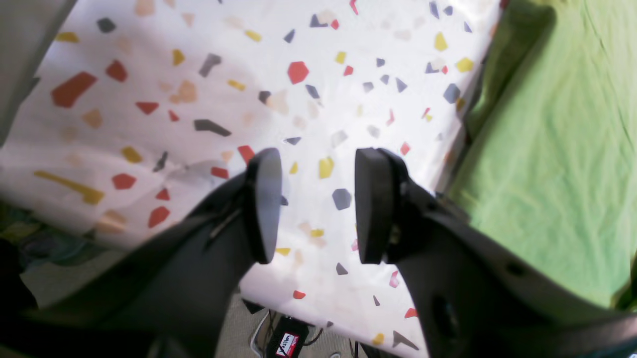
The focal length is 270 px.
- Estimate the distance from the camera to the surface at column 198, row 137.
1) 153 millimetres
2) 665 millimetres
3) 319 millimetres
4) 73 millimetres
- 1
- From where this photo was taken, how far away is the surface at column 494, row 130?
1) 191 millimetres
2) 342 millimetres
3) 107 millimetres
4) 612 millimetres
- 1
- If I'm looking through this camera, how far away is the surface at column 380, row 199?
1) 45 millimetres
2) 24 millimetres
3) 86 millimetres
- 3
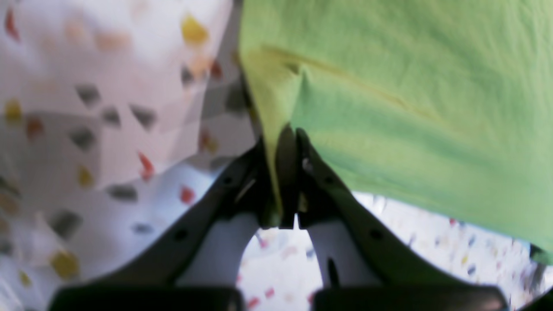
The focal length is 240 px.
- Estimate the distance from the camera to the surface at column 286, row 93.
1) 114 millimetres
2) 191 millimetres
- 1
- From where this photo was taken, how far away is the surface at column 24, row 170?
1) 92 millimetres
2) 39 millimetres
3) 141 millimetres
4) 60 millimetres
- 1
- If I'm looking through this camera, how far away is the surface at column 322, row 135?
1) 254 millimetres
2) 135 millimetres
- 2
